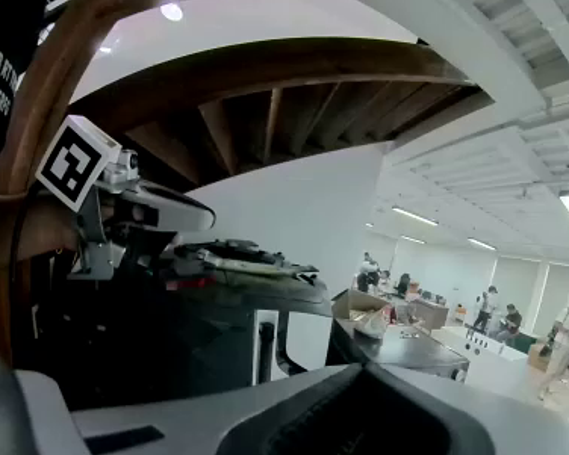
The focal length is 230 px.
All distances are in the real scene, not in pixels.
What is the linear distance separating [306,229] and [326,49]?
1.56m

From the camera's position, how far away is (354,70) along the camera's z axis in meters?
0.82

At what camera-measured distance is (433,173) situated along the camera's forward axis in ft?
9.09

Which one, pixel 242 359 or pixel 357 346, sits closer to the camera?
pixel 242 359

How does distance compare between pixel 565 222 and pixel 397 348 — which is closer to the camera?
pixel 397 348

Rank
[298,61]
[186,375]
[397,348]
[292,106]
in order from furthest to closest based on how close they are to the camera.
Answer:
1. [292,106]
2. [397,348]
3. [298,61]
4. [186,375]

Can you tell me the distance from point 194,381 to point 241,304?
312 millimetres

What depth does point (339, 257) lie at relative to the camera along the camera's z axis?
227.1cm

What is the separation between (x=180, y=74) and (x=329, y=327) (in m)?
1.15

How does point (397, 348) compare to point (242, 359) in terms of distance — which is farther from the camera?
point (397, 348)

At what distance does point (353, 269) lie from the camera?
2.31 metres

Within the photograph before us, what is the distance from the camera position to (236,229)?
2.08 m

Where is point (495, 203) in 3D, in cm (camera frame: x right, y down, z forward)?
(337.2, -50.7, 268.5)

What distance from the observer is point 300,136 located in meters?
1.66

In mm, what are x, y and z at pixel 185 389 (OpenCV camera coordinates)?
(-376, 529, 696)

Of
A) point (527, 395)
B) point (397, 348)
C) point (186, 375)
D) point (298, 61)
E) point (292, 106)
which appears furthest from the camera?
point (527, 395)

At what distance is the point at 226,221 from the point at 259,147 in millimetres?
704

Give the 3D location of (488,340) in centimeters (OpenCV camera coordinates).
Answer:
(315.8, 185.3, 240.2)

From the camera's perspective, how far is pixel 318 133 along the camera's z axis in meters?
1.88

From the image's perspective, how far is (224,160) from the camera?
160.3 centimetres

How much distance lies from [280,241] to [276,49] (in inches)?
61.88

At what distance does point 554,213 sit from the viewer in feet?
6.10

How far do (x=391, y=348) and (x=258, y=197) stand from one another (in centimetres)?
162.3
